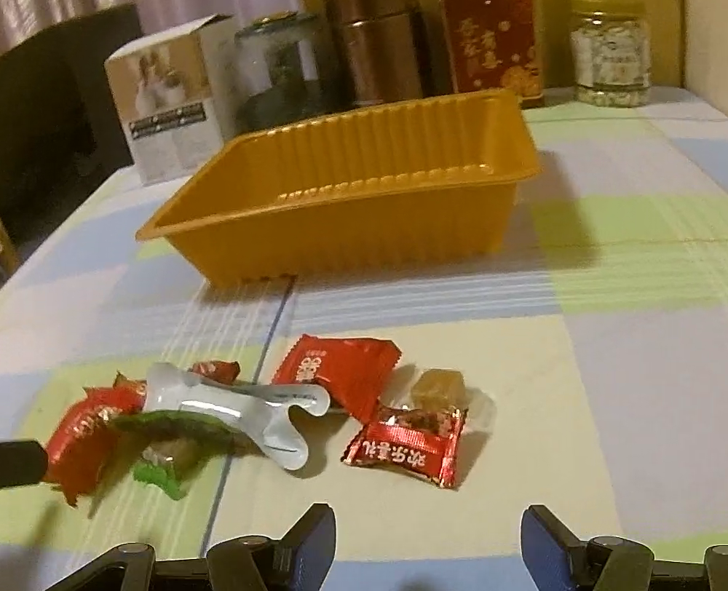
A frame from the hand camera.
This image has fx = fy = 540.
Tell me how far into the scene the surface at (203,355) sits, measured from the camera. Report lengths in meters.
0.333 meters
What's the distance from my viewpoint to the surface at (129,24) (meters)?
0.938 meters
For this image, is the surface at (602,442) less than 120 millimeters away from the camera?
no
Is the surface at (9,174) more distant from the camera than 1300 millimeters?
no
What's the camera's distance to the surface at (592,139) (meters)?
0.505 meters
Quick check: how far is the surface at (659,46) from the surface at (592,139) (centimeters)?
28.4 centimeters
